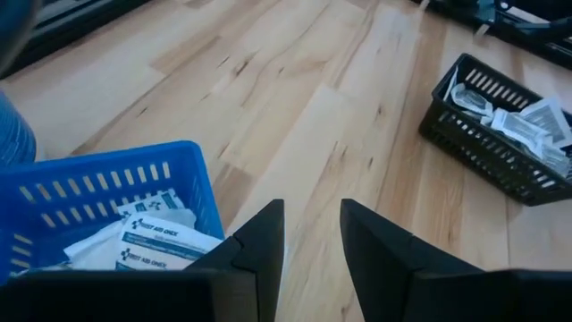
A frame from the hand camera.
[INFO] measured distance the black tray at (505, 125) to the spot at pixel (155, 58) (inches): 14
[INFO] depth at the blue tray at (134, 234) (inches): 6
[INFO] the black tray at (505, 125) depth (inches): 11
